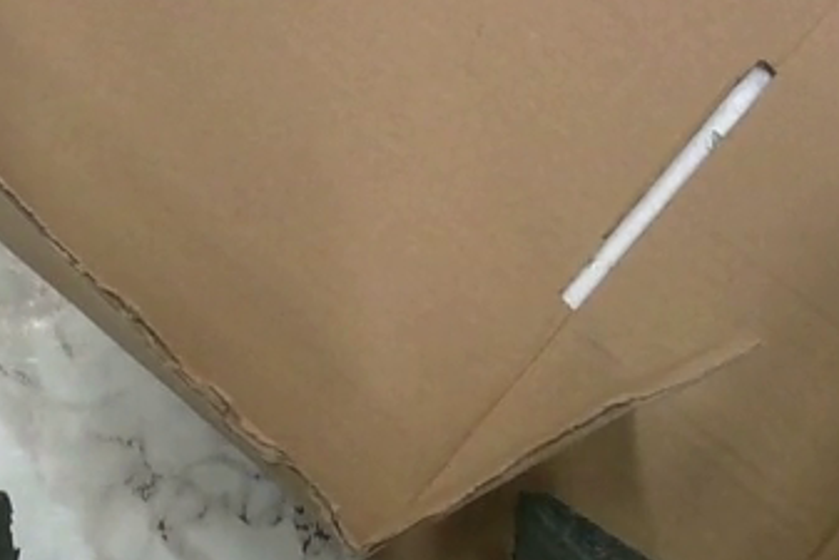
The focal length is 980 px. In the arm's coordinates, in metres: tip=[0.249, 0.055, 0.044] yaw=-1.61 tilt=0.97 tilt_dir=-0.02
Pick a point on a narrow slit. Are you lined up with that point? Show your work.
Narrow slit: at (755, 80)
Going straight down, the gripper lands at: (273, 516)
Gap right in the image ~ 0.088 m
Gap up in the image ~ 0.077 m
Image right, in the arm's axes = (cos(yaw), sin(yaw)) = (cos(-1.61), sin(-1.61)) = (-0.039, -0.999)
Image up, in the arm's axes = (-sin(yaw), cos(yaw)) = (0.999, -0.039)
Move = gap right * image right + gap up * image up = 0.088 * (-0.039, -0.999) + 0.077 * (0.999, -0.039) = (0.073, -0.091) m
Goal = tip + move = (0.249, 0.055) + (0.073, -0.091) = (0.322, -0.036) m
Distance to move = sqrt(0.073**2 + (-0.091)**2) = 0.117 m
Lined up (within 0.02 m)? 0.117 >= 0.02, so no
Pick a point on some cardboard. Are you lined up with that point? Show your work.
Cardboard: at (314, 73)
Going straight down, the gripper lands at: (273, 516)
Gap right in the image ~ 0.009 m
Gap up in the image ~ 0.082 m
Image right, in the arm's axes = (cos(yaw), sin(yaw)) = (cos(-1.61), sin(-1.61)) = (-0.039, -0.999)
Image up, in the arm's axes = (-sin(yaw), cos(yaw)) = (0.999, -0.039)
Move = gap right * image right + gap up * image up = 0.009 * (-0.039, -0.999) + 0.082 * (0.999, -0.039) = (0.082, -0.012) m
Goal = tip + move = (0.249, 0.055) + (0.082, -0.012) = (0.331, 0.043) m
Distance to move = sqrt(0.082**2 + (-0.012)**2) = 0.083 m
Lined up (within 0.02 m)? 0.083 >= 0.02, so no
